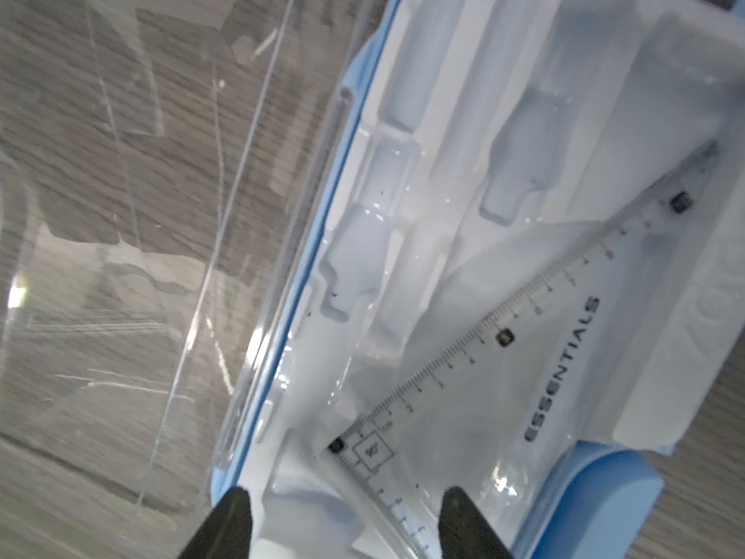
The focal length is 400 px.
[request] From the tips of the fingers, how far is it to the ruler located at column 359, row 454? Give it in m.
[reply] Approximately 0.015 m.
